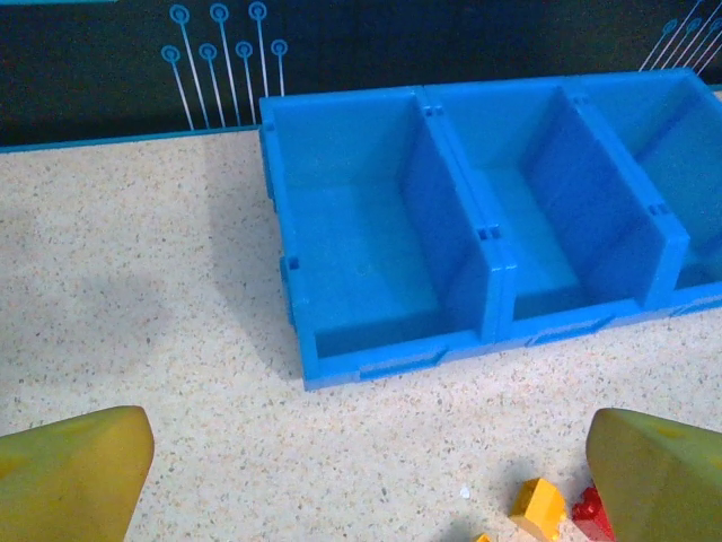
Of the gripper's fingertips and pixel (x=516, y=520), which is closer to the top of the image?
The gripper's fingertips.
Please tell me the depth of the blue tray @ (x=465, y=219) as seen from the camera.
341 mm.
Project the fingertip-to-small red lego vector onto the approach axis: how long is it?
140 mm.
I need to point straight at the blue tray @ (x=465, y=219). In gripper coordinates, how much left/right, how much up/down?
Right: 75 mm, down: 47 mm.
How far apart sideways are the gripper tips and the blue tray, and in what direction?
Right: 75 mm.
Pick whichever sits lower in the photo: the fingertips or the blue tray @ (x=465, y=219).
The fingertips.
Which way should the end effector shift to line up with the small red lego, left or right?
Right.
